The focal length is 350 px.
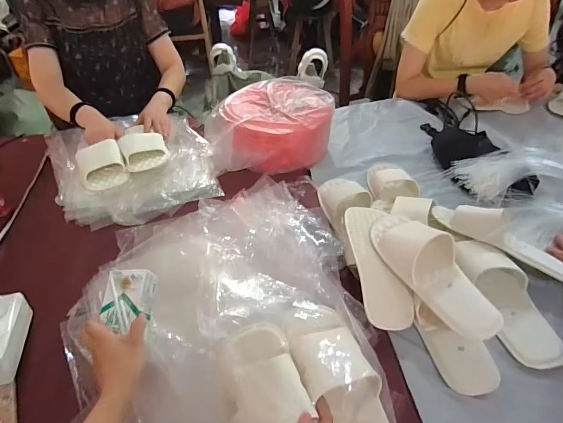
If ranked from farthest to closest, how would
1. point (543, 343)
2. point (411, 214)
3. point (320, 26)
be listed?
point (320, 26), point (411, 214), point (543, 343)

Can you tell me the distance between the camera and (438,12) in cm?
102.6

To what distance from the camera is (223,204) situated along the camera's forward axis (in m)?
0.672

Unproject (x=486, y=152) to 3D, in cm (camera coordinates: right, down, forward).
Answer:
(46.0, -13.2, 81.4)

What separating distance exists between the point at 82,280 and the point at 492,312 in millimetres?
715

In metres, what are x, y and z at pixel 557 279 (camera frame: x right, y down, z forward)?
(0.457, 0.113, 0.601)

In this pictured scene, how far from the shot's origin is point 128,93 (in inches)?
43.59

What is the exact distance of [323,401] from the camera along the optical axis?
45.3cm

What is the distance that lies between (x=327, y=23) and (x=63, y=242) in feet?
6.762

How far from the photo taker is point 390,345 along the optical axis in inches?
22.17

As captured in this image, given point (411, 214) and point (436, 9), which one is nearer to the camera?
point (411, 214)

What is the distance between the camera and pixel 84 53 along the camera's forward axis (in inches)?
39.09

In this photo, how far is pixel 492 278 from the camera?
2.005ft

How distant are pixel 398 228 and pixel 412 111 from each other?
0.545m

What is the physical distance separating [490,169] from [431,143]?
0.192 metres

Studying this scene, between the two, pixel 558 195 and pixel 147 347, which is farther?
pixel 558 195

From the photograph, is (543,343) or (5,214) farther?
(5,214)

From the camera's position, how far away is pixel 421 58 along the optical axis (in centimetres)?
107.1

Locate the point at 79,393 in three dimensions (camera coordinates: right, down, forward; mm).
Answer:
(-294, 265, 490)

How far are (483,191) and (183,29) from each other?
2.053m

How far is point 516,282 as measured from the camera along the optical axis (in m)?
0.607

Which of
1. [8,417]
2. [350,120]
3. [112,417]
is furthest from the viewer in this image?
[350,120]

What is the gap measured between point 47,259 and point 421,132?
93.5 centimetres
